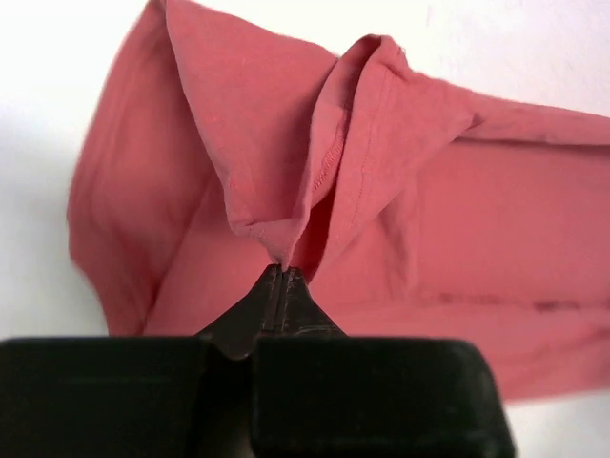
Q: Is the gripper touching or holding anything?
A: Yes, some fabric.
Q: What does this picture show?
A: A black gripper pinches a piece of reddish-pink fabric that lies crumpled and folded on a white surface.
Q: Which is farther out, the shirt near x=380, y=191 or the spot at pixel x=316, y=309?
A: shirt near x=380, y=191
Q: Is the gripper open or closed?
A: The gripper looks closed, with its tips together.
